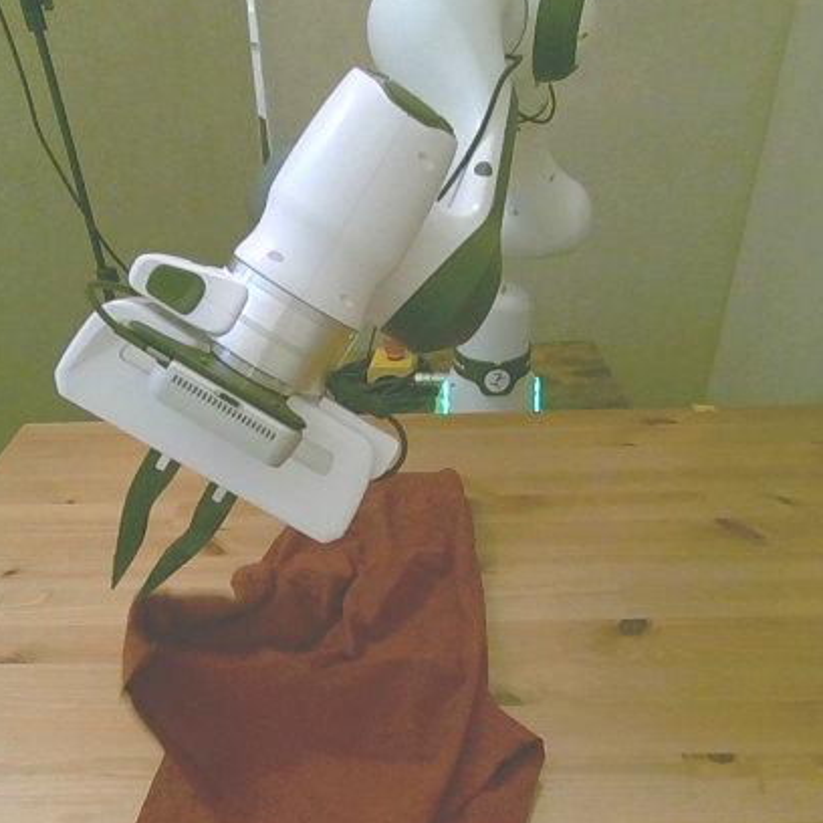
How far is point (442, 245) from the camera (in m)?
0.522
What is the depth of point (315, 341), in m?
0.448
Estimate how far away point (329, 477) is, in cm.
48.8
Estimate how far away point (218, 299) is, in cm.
44.1
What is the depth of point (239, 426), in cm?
47.8
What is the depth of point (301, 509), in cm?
49.2
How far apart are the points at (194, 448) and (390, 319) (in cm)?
16.4
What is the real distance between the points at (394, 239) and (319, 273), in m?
0.047
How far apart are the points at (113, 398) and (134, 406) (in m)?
0.013
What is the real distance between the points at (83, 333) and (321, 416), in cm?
14.6
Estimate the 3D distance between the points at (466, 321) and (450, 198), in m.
0.120
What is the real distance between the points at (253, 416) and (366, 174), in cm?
15.5
